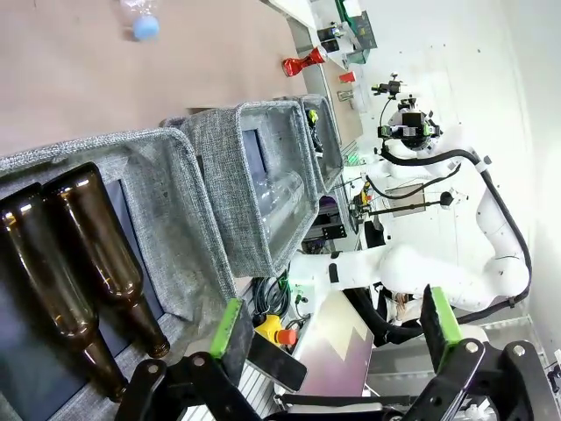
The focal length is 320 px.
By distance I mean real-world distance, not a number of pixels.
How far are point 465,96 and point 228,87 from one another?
3.293 metres

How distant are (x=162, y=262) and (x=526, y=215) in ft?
13.269

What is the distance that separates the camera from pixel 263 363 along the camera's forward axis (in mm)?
558

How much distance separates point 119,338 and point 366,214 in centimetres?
228.2

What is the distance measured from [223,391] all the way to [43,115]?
28.0 centimetres

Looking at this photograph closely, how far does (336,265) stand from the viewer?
898 millimetres

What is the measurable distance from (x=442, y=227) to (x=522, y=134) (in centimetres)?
146.5

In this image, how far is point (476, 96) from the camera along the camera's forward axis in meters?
2.817

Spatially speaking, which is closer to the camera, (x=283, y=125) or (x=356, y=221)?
(x=283, y=125)

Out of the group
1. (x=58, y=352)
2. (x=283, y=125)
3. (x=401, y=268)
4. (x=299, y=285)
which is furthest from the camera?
(x=299, y=285)

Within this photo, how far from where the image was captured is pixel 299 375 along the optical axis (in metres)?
0.587

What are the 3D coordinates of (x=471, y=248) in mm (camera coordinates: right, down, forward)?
(2227, 390, 3240)

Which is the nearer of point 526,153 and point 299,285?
point 299,285

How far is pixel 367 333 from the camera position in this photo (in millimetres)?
1290

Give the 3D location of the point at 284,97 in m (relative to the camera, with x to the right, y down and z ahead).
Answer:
(0.011, -0.312, 0.807)

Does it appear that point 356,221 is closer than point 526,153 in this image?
Yes

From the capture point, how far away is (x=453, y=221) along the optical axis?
3.221 meters

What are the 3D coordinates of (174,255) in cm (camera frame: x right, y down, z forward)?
(-12.0, 4.6, 34.6)

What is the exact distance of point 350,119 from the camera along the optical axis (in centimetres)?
230.0

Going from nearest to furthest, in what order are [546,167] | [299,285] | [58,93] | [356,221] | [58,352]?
[58,352], [58,93], [299,285], [356,221], [546,167]

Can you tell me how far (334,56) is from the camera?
82.80 inches

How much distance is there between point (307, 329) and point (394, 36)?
3236 millimetres

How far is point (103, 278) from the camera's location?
0.226m
